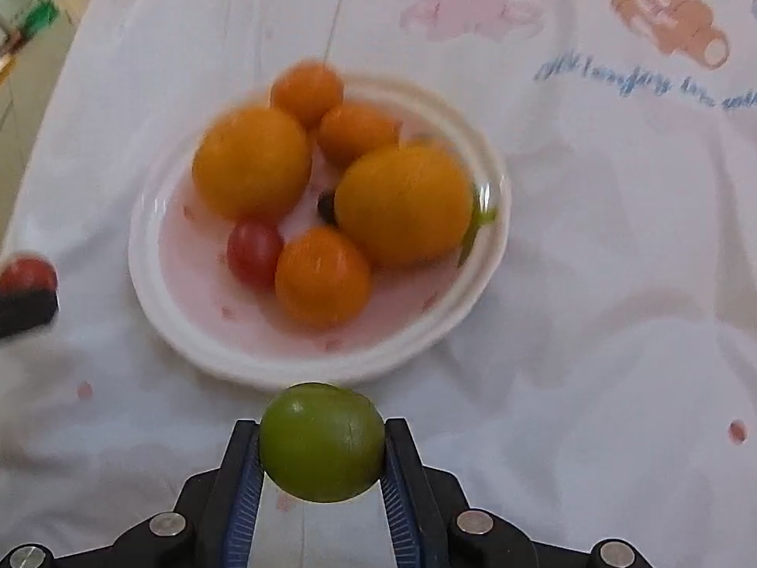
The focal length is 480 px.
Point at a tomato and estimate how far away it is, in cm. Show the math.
Position in the image: (256, 243)
Edges: (245, 285), (261, 220)
Size in pixels = √((261 - 245)² + (285 - 220)²) = 67 px
Physical size ≈ 3.3 cm
Distance = focal length × physical size / size in pixels = 480 × 3.3 / 67 = 23.6 cm
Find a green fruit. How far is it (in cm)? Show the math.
Position in the image: (321, 435)
Edges: (260, 438), (383, 447)
Size in pixels = √((383 - 260)² + (447 - 438)²) = 123 px
Physical size ≈ 3.0 cm
Distance = focal length × physical size / size in pixels = 480 × 3.0 / 123 = 11.7 cm
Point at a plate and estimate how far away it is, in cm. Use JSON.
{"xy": [225, 327], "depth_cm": 23.0}
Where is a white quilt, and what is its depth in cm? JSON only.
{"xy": [703, 359], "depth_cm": 16.3}
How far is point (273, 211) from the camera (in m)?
0.239
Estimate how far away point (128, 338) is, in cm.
24.4
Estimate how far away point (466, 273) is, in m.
0.203
